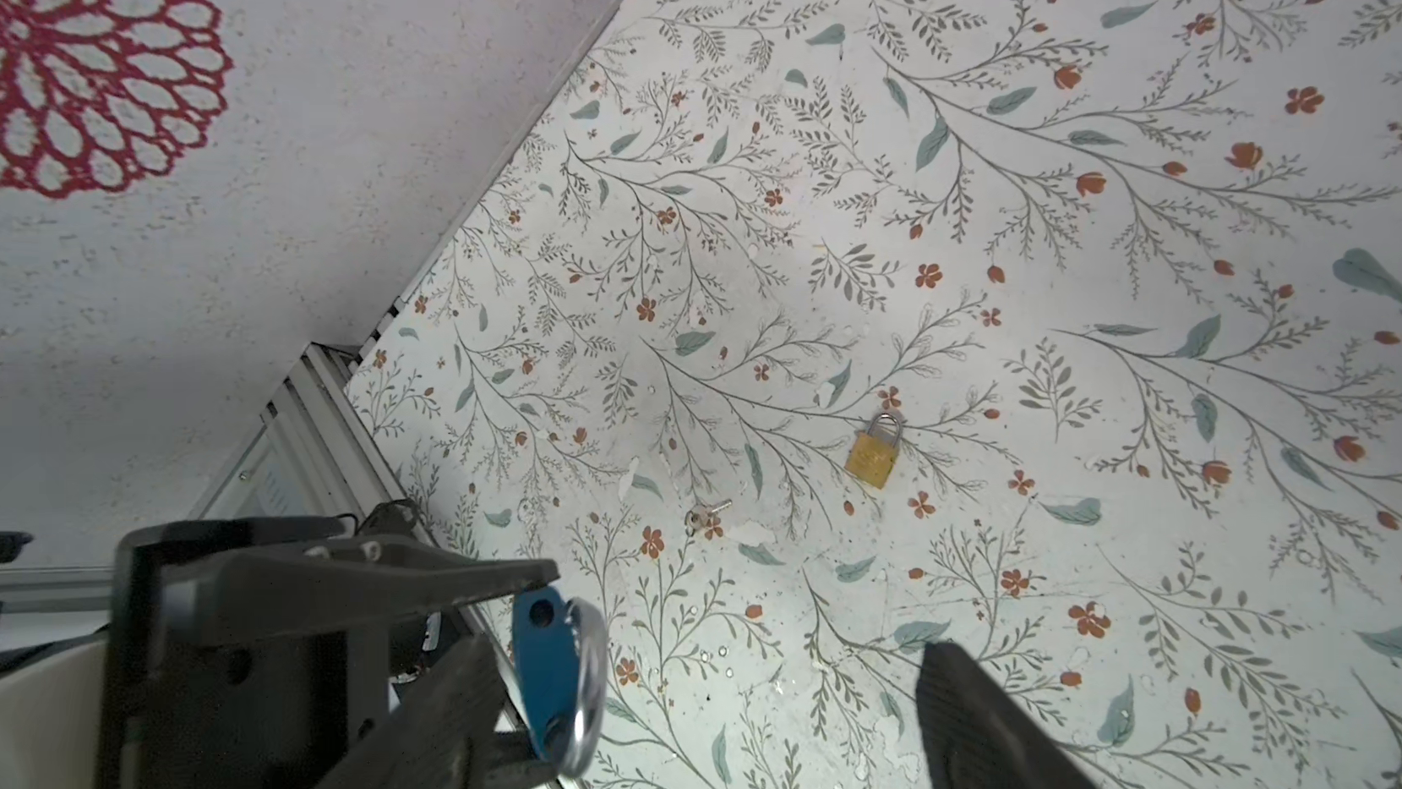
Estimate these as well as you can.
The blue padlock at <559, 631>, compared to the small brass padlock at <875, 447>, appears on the left side in the image.
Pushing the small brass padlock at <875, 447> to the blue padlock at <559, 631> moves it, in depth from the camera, closer
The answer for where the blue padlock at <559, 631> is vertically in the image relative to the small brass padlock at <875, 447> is down.
